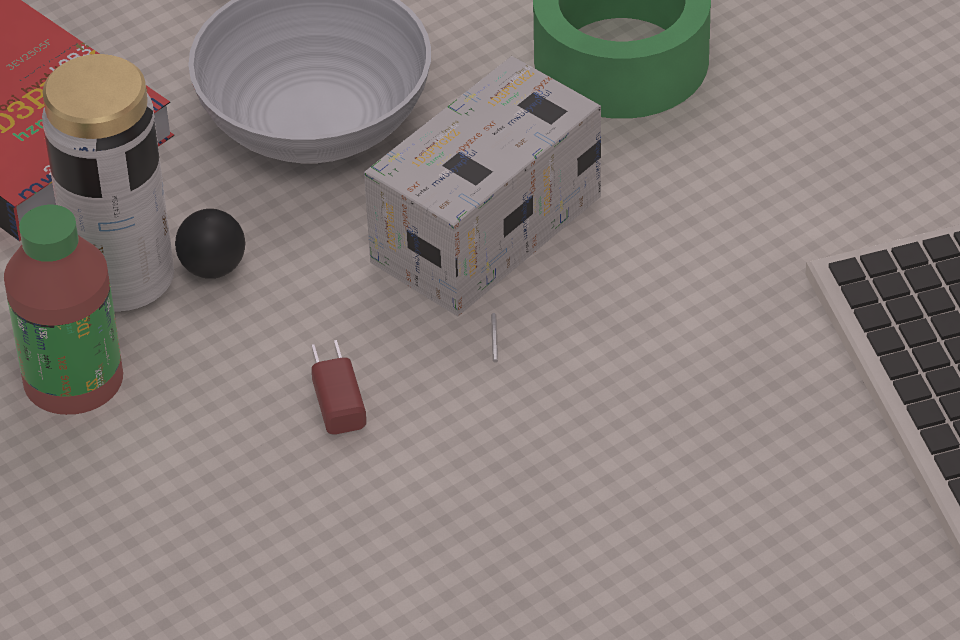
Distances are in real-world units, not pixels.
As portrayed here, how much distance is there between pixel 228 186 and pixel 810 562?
1.424 ft

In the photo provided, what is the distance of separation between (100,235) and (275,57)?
0.745 feet

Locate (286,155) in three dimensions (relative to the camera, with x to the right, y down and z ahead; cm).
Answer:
(-11.2, -9.5, 192.4)

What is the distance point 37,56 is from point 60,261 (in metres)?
0.266

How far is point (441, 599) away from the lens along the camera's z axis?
5.691 ft

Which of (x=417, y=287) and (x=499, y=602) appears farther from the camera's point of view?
(x=417, y=287)

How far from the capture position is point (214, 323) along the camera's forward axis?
187.7 centimetres

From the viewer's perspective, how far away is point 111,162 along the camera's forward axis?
1.795 m

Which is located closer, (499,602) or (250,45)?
(499,602)

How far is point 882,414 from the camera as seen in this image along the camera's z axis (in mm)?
1811

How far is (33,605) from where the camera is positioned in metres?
1.739

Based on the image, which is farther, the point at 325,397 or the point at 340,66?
the point at 340,66

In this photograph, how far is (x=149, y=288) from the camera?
1873mm

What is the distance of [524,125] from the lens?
187.6 centimetres

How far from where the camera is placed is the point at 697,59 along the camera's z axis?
6.506 ft

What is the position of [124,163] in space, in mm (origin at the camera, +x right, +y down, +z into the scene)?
(-192, -85, 1799)

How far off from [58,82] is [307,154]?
181mm
